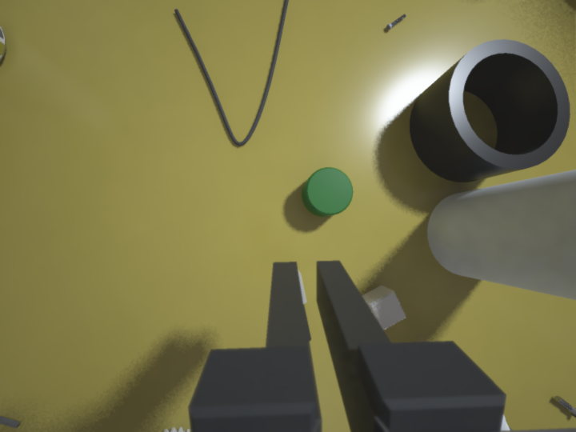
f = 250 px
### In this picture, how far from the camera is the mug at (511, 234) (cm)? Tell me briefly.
Estimated at 14.6 centimeters.

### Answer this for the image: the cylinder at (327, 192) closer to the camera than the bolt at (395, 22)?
yes

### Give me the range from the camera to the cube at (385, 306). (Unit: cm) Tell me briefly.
18.9 centimeters or so.

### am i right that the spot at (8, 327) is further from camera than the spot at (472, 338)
no

